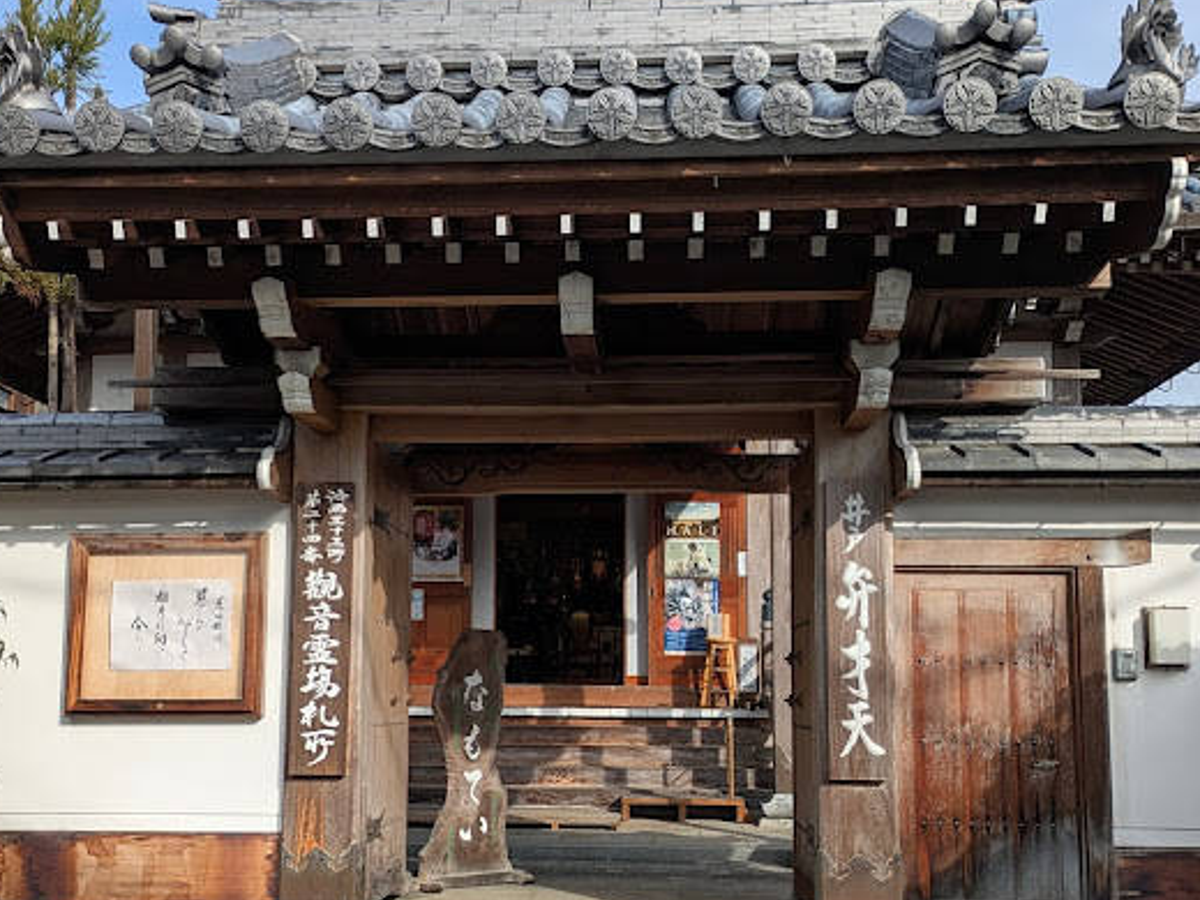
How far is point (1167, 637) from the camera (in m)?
6.805
